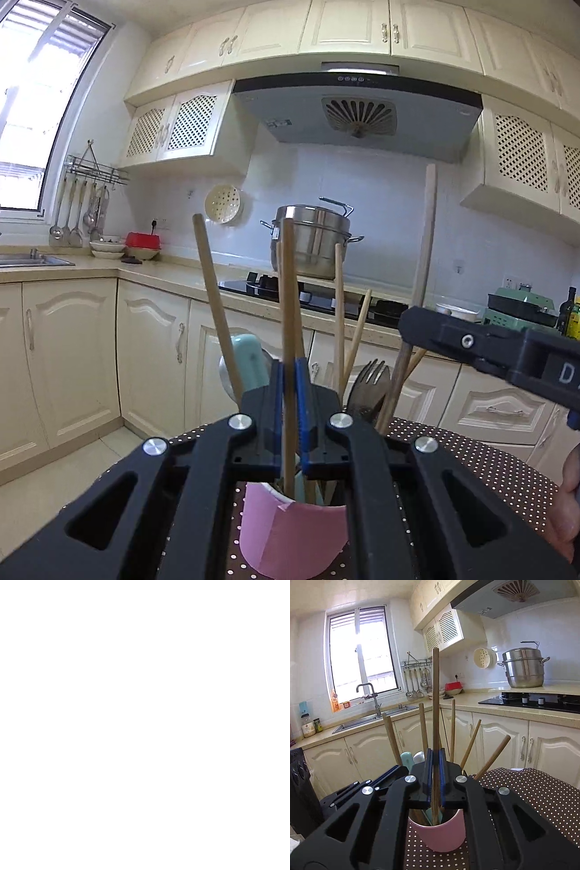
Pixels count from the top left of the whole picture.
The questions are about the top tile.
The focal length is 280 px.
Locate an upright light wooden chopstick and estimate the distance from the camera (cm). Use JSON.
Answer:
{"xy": [288, 290], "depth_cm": 12.4}

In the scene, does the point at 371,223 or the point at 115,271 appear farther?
the point at 371,223

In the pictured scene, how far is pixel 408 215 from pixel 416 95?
22.25 inches

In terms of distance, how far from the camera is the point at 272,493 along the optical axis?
4.31 inches

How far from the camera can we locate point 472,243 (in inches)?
40.16

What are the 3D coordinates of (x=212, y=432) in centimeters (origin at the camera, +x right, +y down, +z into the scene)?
(-2.3, 4.1, 7.0)

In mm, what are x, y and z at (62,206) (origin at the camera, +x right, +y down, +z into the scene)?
(-1217, -462, 1043)

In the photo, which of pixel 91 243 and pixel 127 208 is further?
pixel 127 208

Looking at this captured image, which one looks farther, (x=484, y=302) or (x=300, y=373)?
(x=484, y=302)

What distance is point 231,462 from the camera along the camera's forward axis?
0.202ft

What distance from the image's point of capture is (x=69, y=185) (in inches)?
41.24

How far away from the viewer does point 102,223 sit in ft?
4.359

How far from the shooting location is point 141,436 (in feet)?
3.308

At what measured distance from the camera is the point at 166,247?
1.530 meters

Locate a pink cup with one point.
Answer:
(293, 536)

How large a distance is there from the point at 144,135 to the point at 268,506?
171.8 centimetres

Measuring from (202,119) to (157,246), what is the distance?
0.787 meters

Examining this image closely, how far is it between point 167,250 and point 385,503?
169.5cm

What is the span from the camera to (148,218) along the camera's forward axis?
1.578 m

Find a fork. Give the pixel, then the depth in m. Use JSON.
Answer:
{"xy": [366, 384], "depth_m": 0.160}
